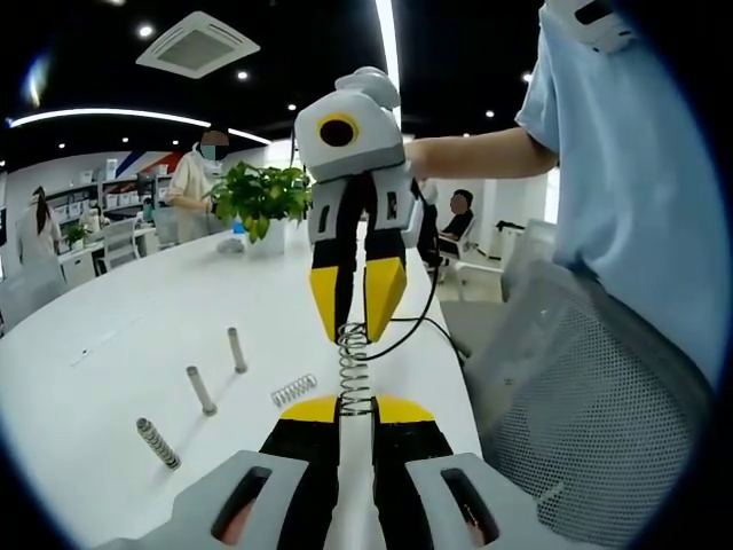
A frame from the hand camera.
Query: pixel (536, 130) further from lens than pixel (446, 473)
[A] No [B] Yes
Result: B
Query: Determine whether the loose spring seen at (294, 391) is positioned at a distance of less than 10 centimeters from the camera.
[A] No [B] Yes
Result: A
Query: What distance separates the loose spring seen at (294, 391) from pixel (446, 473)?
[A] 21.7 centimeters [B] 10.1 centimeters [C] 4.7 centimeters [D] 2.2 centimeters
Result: A
